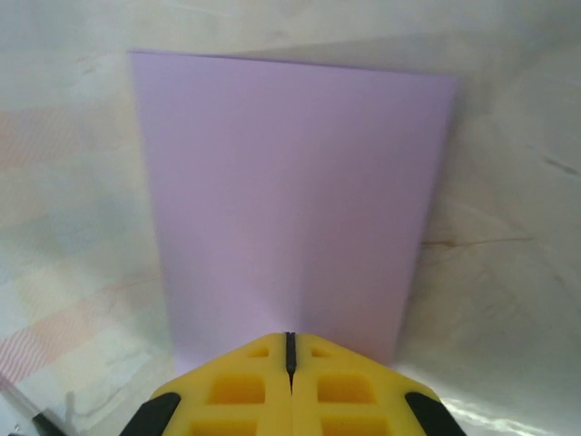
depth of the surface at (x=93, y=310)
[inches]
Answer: 8.3
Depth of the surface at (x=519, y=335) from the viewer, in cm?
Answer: 7.3
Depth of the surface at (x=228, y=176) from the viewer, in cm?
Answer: 10.5
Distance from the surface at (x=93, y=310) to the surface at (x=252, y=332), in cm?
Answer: 13.3
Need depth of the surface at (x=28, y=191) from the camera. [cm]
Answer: 20.3
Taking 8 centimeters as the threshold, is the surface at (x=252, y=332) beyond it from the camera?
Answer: yes
